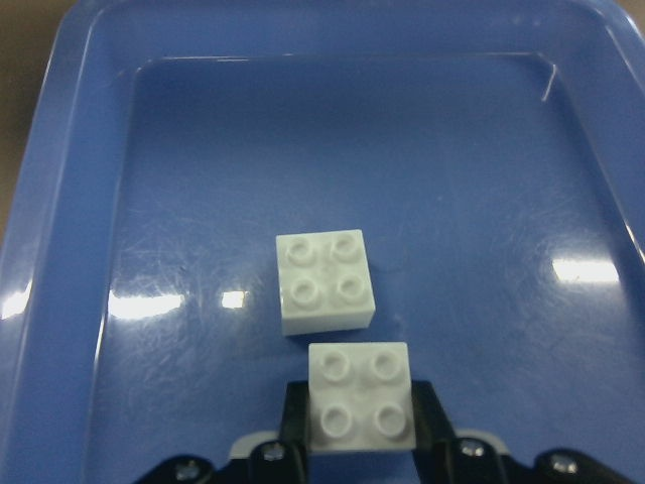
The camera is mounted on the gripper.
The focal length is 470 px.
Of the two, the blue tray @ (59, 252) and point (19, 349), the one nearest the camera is point (19, 349).
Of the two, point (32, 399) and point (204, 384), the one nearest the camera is point (32, 399).
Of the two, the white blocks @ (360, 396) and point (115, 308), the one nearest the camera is the white blocks @ (360, 396).
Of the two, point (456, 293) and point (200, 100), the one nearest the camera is point (456, 293).
